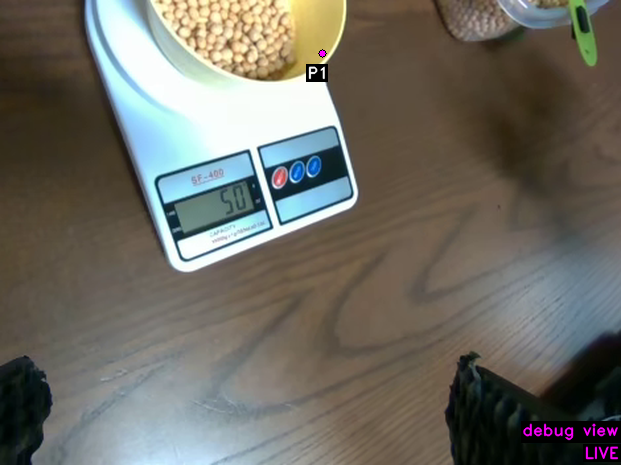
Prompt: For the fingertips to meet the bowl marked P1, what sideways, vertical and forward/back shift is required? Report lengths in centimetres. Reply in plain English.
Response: 4.0 centimetres right, 5.9 centimetres up and 19.9 centimetres forward to reach the bowl marked P1.

